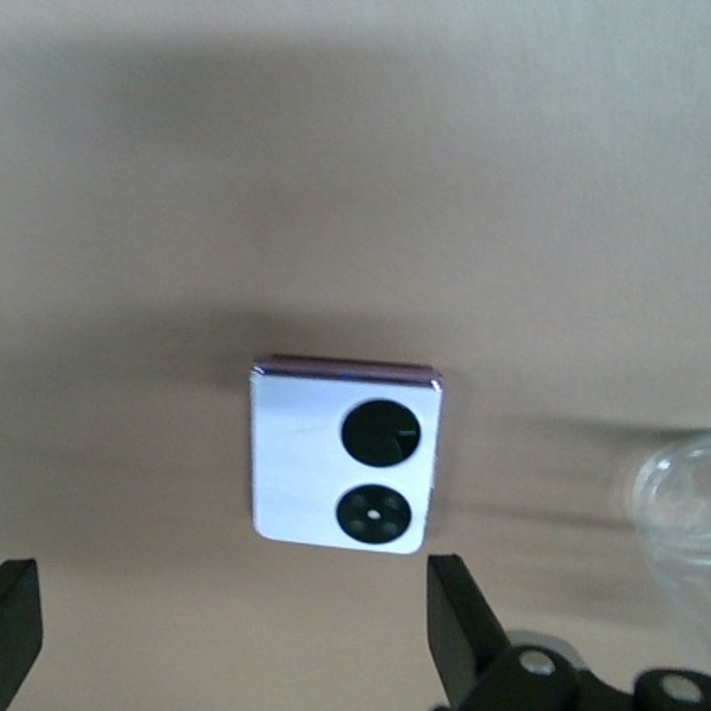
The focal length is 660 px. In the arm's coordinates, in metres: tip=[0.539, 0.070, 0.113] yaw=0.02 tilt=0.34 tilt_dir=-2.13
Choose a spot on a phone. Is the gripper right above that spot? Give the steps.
Phone: at (307, 459)
Going straight down, the gripper lands at: (297, 376)
Error right in the picture ≈ 0.004 m
Error up in the picture ≈ -0.039 m
Picture right, in the arm's axes = (cos(yaw), sin(yaw)) = (cos(0.02), sin(0.02)) = (1.000, 0.020)
Picture up, in the arm's axes = (-sin(yaw), cos(yaw)) = (-0.020, 1.000)
Move = error right × picture right + error up × picture up = 0.004 × (1.000, 0.020) + (-0.039) × (-0.020, 1.000) = (0.005, -0.039) m
Target = tip + move = (0.539, 0.070) + (0.005, -0.039) = (0.544, 0.031) m
Distance to move = √(0.005² + (-0.039)²) = 0.039 m
Lined up (within 0.02 m)? 0.039 ≥ 0.02, so no
